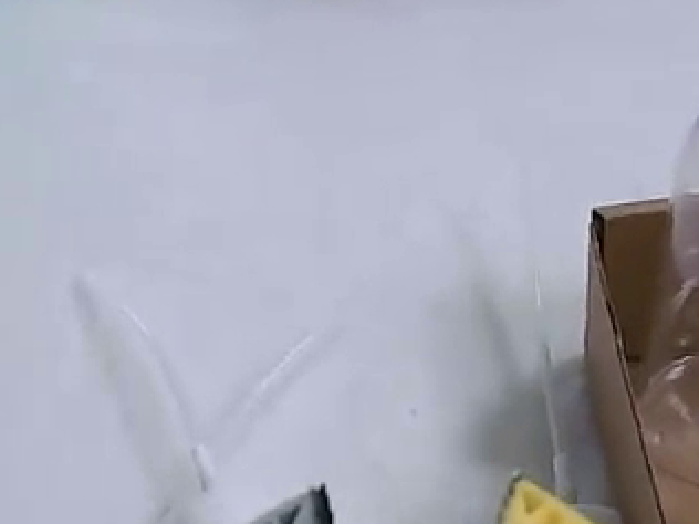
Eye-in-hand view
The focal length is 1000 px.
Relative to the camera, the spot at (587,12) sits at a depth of 37.4 centimetres.
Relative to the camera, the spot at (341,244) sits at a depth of 30.7 centimetres.
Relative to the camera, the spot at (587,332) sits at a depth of 25.0 centimetres.
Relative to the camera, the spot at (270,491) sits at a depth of 24.9 centimetres.
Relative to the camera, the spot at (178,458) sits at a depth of 26.0 centimetres.
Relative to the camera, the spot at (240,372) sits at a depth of 27.7 centimetres.
